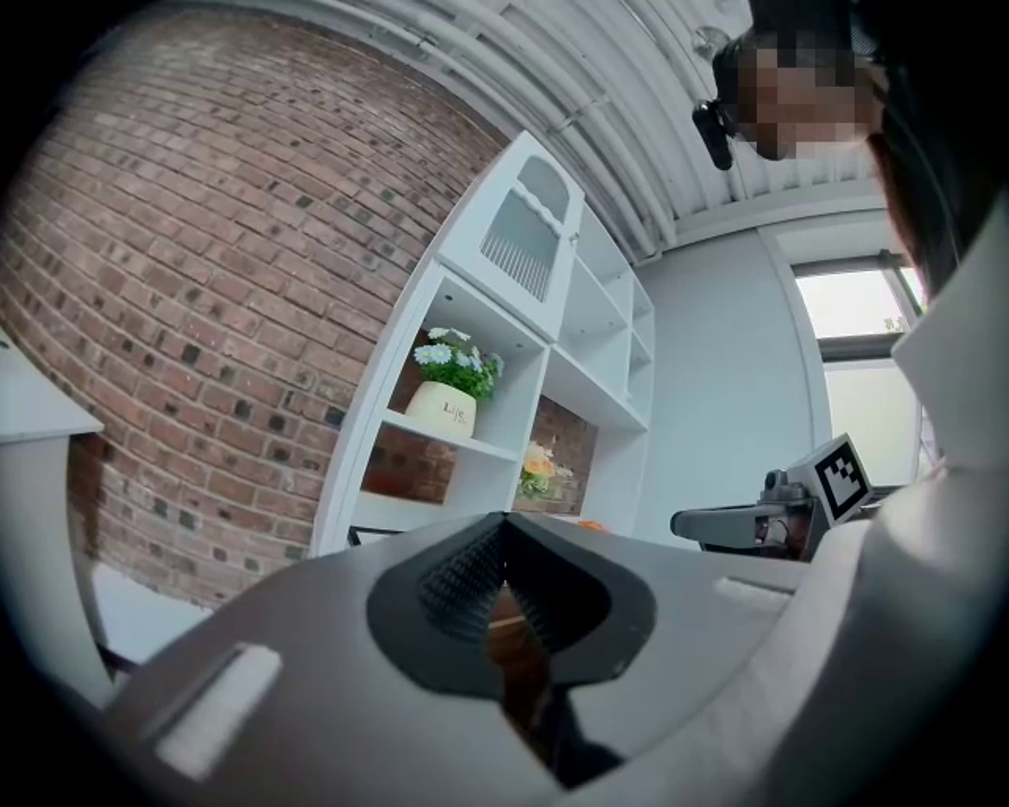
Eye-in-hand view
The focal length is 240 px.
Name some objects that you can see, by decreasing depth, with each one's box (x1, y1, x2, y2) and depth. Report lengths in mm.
- orange flower bouquet: [519, 441, 572, 498], 516 mm
- white shelf cabinet: [312, 134, 654, 555], 458 mm
- white flower plant: [413, 328, 504, 400], 407 mm
- white flower pot: [405, 381, 476, 438], 393 mm

